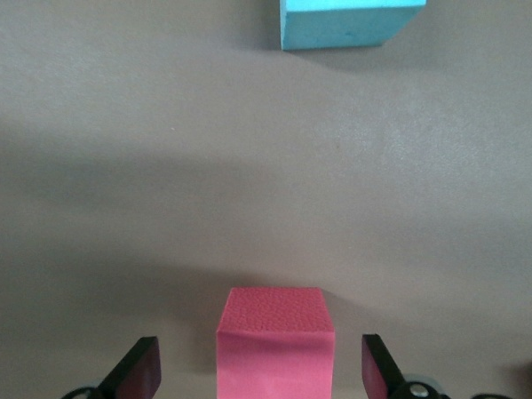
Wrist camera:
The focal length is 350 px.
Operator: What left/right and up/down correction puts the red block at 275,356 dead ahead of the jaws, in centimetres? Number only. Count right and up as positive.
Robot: [1, -1]
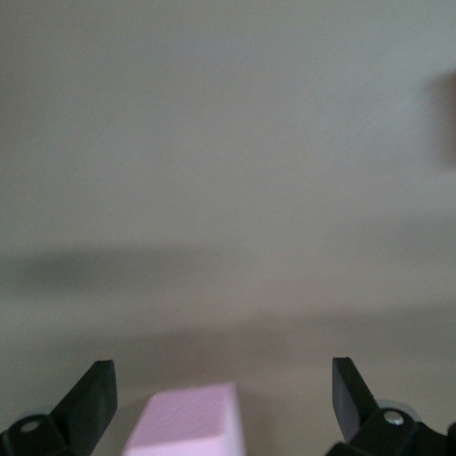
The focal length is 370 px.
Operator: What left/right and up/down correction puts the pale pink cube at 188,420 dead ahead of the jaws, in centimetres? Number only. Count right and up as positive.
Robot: [-2, -6]
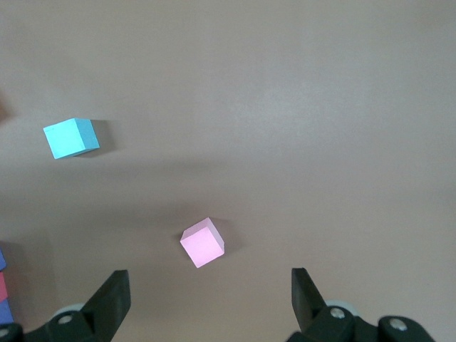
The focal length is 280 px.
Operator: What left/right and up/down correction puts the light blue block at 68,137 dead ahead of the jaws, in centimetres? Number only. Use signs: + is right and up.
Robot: [-27, 8]
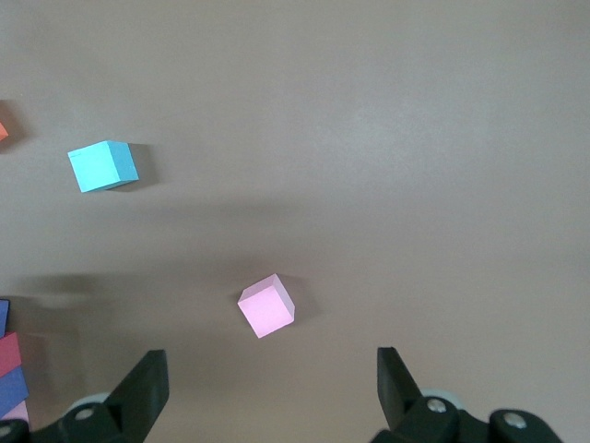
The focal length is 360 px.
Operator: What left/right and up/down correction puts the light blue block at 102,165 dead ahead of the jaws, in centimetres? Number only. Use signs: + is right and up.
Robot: [-26, 10]
